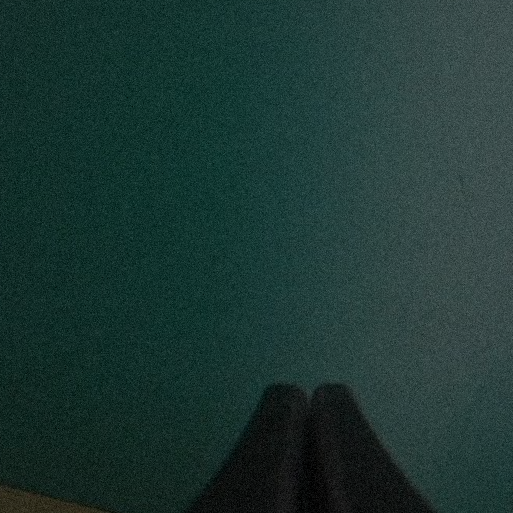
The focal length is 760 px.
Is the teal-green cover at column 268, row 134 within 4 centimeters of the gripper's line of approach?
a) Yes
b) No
a) Yes
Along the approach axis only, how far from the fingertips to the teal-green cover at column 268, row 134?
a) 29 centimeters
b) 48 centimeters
a) 29 centimeters
